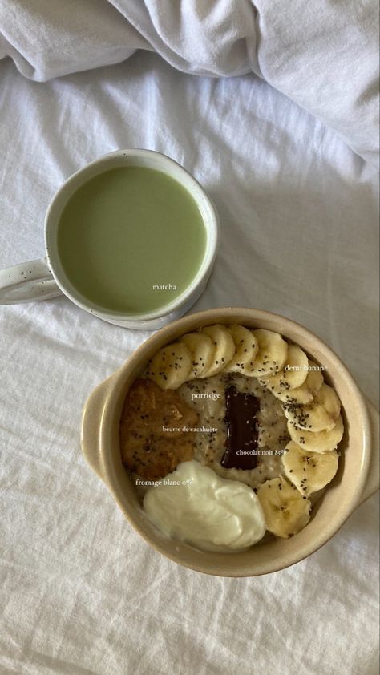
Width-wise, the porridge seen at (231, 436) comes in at one hundred nineteen millimetres.
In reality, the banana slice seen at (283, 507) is thirty-one millimetres wide.
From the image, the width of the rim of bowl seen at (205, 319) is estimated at one hundred thirty-five millimetres.
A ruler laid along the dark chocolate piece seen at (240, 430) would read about forty-three millimetres.
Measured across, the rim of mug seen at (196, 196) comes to eighty-nine millimetres.
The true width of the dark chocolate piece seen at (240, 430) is sixteen millimetres.
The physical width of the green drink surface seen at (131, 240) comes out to seventy-six millimetres.
